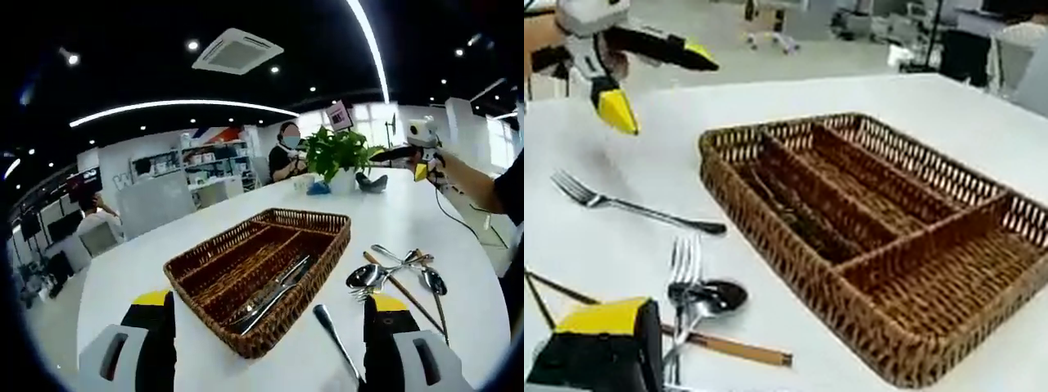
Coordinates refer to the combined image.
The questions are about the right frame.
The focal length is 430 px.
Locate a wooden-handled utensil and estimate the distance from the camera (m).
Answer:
[724, 348], 0.293 m

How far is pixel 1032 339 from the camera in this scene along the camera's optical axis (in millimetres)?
302

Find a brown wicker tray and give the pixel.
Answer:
(927,356)

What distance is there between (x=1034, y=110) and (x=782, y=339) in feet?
3.08

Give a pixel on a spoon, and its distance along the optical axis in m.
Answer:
(708, 297), 0.319 m

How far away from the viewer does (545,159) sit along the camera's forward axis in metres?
0.48

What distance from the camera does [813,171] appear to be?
1.436 ft

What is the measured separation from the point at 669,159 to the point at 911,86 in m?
0.67

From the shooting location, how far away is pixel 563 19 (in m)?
0.37

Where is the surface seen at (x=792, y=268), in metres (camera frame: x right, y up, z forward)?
(0.004, -0.059, 0.344)

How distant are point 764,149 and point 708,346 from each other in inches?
10.96

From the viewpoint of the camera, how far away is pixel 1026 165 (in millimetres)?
616

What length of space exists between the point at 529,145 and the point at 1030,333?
0.61 m

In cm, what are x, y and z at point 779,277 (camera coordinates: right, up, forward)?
(-0.8, -7.0, 36.8)

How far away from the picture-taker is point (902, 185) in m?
0.45

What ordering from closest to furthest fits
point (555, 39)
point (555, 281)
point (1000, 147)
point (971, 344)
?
point (971, 344), point (555, 281), point (555, 39), point (1000, 147)

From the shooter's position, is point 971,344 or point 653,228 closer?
point 971,344

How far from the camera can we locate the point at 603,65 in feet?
1.25

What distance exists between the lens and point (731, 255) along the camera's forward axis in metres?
0.39
